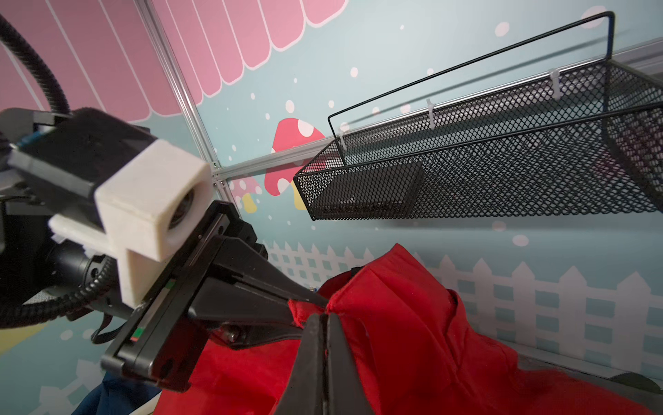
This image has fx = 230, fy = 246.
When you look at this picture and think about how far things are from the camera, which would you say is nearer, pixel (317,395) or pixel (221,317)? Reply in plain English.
Comparing pixel (317,395) with pixel (221,317), the nearer to the camera is pixel (317,395).
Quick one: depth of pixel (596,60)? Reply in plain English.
The depth at pixel (596,60) is 26.0 cm.
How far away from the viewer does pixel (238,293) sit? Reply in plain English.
Pixel (238,293) is at a depth of 13.3 cm.
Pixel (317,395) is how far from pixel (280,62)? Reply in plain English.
Measured point to point, pixel (280,62) and pixel (317,395) are 58.3 cm apart.
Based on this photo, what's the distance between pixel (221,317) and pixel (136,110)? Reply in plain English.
Pixel (221,317) and pixel (136,110) sit about 76.3 cm from each other.
